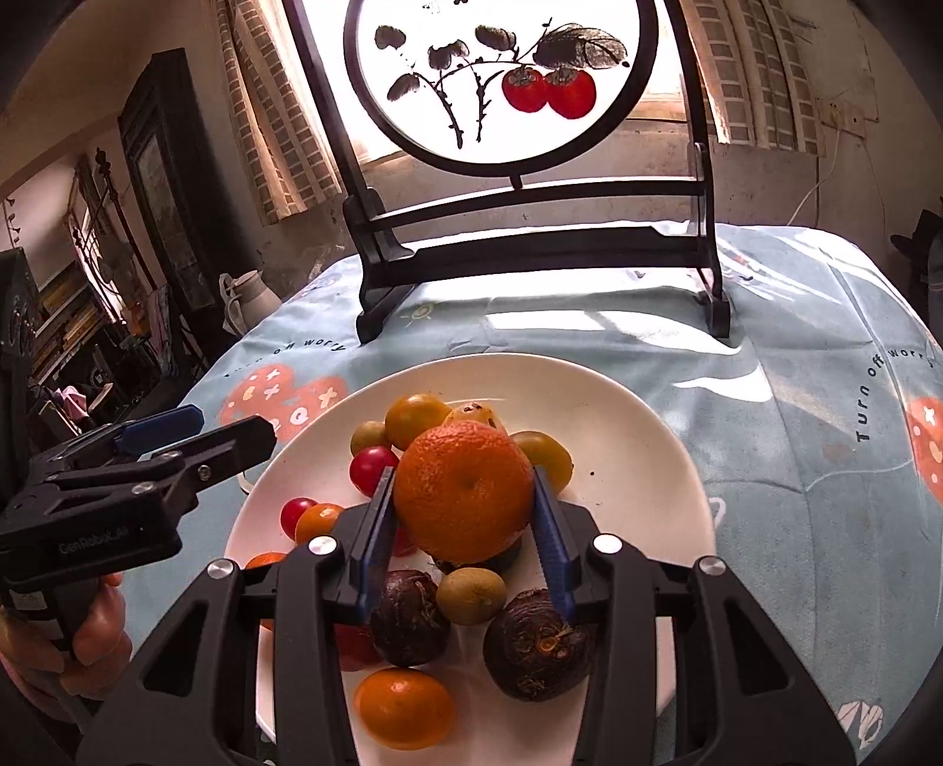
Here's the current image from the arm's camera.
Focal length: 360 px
check: width of the small orange at (x=463, y=485) < 21 mm? True or false?
Answer: false
How far away from the viewer does the white plate sit in mm? A rough figure will do.
Answer: 160 mm
Tell me: the yellow-green fruit at (x=470, y=597) or the small orange at (x=463, y=485), which is nearer the camera?
Answer: the small orange
If I'm looking through this camera, how far away is the tomato at (x=571, y=89) in mm? A rough figure will do.
Answer: 204 mm
